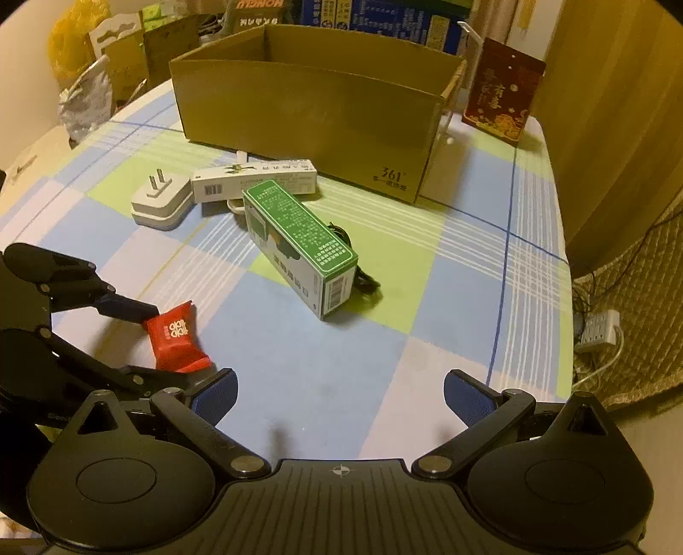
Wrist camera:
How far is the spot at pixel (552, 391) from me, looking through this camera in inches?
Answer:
9.0 in.
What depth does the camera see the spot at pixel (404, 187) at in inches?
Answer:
12.7 in.
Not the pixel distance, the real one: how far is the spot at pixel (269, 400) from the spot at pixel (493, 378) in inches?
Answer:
7.0 in.
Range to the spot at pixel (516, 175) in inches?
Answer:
15.8 in.
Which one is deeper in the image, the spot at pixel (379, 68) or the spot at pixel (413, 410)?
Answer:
The spot at pixel (379, 68).
